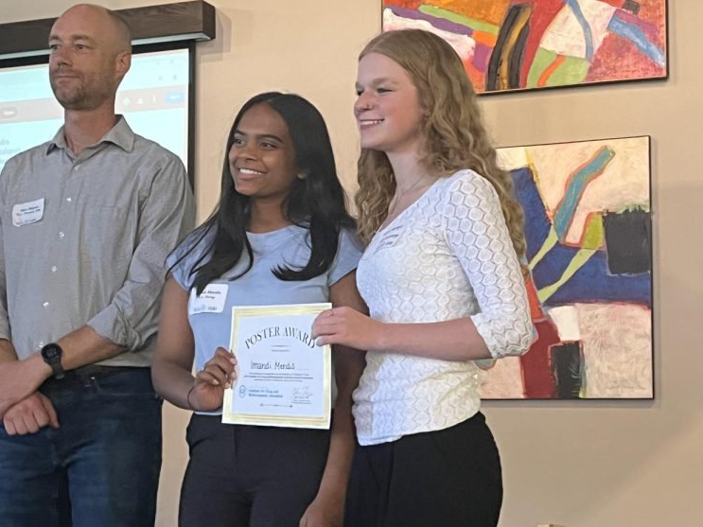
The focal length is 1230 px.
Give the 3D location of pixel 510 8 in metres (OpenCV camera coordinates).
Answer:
(0.61, -0.98, 4.73)

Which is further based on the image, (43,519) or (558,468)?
(558,468)

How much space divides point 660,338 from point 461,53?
1318 millimetres

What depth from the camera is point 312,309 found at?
74.7 inches

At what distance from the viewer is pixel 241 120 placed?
2.08m

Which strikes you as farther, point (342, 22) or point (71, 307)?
point (342, 22)

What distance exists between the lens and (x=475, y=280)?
1.78 metres

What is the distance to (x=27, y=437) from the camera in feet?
7.09

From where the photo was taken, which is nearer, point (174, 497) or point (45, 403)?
point (45, 403)

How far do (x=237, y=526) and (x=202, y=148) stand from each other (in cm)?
335

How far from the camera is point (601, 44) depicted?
460 centimetres

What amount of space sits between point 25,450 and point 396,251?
79 centimetres

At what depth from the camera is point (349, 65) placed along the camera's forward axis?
4956 millimetres

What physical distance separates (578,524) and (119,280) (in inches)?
107

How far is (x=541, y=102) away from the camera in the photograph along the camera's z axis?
4.69 m

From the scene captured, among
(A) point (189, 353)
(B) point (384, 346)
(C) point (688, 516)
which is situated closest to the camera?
(B) point (384, 346)

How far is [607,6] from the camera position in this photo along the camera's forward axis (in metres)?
4.60

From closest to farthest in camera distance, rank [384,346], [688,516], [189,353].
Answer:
1. [384,346]
2. [189,353]
3. [688,516]

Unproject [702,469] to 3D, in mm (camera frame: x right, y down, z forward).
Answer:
(1249, 734, 4380)

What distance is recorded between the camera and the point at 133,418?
2181 mm

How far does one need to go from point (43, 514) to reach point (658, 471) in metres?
2.81

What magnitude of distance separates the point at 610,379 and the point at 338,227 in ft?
8.79

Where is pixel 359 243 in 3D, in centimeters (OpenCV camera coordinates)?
(1, -3, 202)
